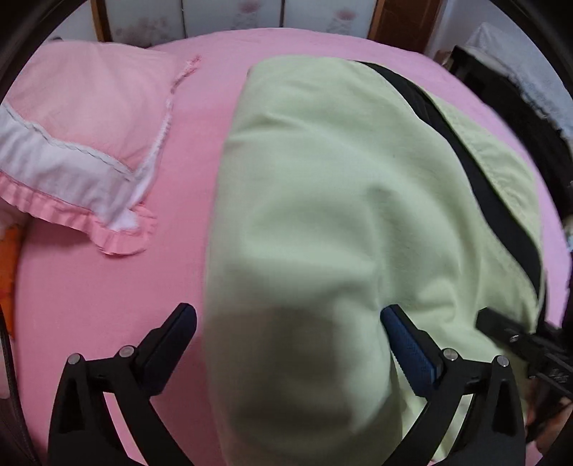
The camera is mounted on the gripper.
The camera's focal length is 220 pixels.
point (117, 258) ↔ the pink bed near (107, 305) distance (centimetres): 5.1
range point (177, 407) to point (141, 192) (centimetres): 22.8
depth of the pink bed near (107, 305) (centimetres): 15.8
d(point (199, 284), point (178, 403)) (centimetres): 10.8
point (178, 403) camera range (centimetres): 12.9
